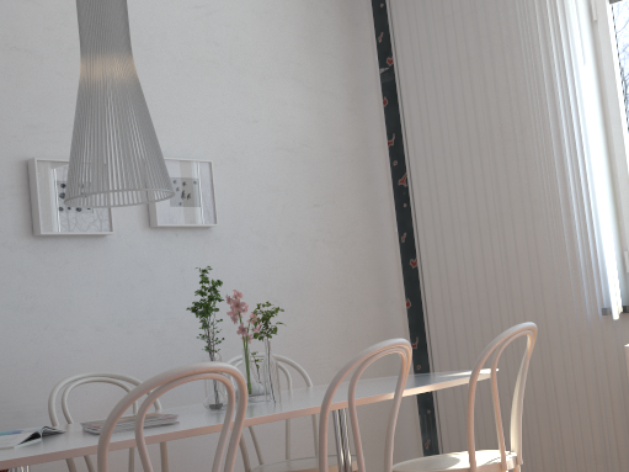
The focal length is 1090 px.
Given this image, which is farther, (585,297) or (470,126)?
(470,126)

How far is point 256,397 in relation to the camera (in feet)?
10.9

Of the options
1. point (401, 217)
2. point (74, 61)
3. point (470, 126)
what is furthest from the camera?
point (401, 217)

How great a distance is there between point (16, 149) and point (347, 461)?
1.59m

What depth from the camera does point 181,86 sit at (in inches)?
177

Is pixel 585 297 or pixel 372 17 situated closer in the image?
pixel 585 297

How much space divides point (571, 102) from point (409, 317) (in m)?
1.37

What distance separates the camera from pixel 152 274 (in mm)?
4253

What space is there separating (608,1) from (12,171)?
2.65 m

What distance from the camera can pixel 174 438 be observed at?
97.8 inches

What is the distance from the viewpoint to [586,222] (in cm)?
455

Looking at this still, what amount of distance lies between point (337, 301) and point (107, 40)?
2292mm

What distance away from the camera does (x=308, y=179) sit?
16.3 ft

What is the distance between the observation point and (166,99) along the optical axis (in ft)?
14.5

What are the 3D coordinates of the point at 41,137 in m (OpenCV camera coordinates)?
(-0.98, -0.35, 3.98)

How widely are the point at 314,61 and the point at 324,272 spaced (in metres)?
1.00

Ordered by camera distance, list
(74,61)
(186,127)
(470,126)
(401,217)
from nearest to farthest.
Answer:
(74,61) < (186,127) < (470,126) < (401,217)

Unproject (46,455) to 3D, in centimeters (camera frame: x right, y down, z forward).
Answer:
(-55, 45, 228)

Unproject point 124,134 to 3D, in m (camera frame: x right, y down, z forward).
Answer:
(-0.49, -0.26, 2.88)

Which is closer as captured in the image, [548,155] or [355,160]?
[548,155]

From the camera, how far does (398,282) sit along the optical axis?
5319mm

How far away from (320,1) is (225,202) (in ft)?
4.00

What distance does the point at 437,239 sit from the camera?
16.6 feet
